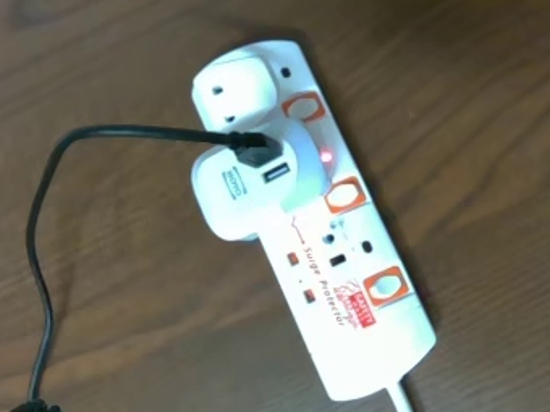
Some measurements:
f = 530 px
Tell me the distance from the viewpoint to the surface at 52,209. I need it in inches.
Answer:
14.2 inches
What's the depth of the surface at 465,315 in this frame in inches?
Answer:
11.2 inches
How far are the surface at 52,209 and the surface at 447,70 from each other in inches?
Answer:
10.6 inches
